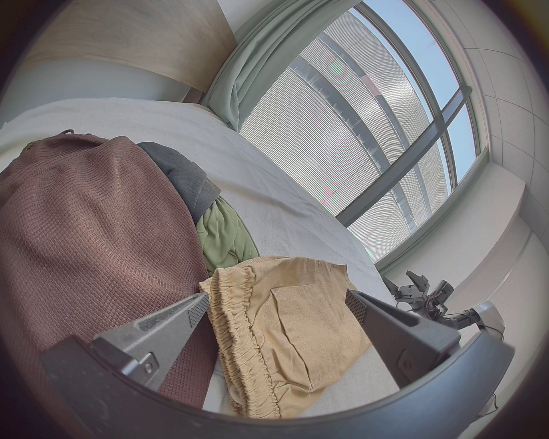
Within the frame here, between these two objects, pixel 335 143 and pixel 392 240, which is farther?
pixel 392 240

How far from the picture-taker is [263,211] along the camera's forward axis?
373 millimetres

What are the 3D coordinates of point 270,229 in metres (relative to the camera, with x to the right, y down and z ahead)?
(-0.009, 0.023, 0.340)

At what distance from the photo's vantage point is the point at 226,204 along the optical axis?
0.232m

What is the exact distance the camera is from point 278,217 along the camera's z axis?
0.412m

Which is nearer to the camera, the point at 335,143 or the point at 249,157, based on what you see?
the point at 249,157

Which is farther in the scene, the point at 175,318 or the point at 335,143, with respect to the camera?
the point at 335,143

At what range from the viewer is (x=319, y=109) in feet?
2.919

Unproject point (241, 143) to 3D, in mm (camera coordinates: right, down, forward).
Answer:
(-179, -416, 744)

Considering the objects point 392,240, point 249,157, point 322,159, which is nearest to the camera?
point 249,157

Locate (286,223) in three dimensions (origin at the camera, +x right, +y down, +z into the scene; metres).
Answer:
(0.036, 0.010, 0.422)

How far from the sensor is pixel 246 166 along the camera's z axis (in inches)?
20.26

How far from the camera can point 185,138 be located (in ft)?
1.081

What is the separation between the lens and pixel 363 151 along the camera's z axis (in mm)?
1100

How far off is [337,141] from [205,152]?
105.6 centimetres

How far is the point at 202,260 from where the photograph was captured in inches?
5.81

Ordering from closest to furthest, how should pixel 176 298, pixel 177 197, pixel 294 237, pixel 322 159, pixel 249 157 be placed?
pixel 176 298 < pixel 177 197 < pixel 294 237 < pixel 249 157 < pixel 322 159

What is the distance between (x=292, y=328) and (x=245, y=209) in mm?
246

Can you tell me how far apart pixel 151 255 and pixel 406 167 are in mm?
1742

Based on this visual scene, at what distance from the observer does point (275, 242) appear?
320mm

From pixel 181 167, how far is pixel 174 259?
0.419ft

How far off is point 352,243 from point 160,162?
3.895 ft

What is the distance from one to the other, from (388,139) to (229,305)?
5.354 ft
